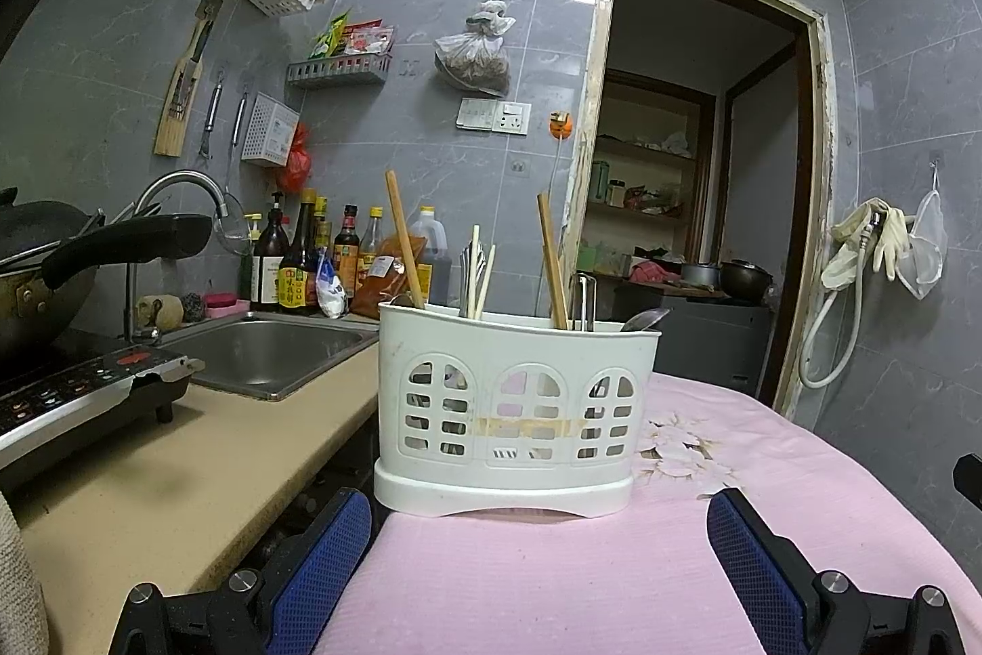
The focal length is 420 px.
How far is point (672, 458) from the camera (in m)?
0.370
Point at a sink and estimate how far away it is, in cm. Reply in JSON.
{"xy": [269, 351], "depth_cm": 70.2}
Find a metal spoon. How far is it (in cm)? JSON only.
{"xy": [645, 321], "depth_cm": 26.3}
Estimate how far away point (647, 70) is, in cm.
182.0
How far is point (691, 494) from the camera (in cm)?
30.7
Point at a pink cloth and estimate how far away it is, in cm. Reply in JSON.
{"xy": [533, 629], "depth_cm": 16.5}
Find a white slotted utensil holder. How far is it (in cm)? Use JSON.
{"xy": [513, 412], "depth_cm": 24.0}
